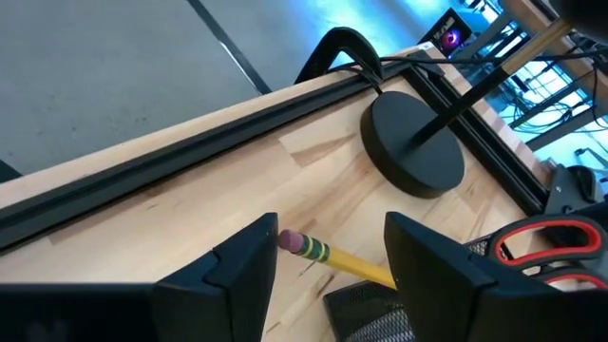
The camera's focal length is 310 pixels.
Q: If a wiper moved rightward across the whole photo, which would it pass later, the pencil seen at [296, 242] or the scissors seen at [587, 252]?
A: The scissors
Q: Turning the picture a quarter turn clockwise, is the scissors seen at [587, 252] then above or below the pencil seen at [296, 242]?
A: Below
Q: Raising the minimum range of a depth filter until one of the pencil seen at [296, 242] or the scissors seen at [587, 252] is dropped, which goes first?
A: The pencil
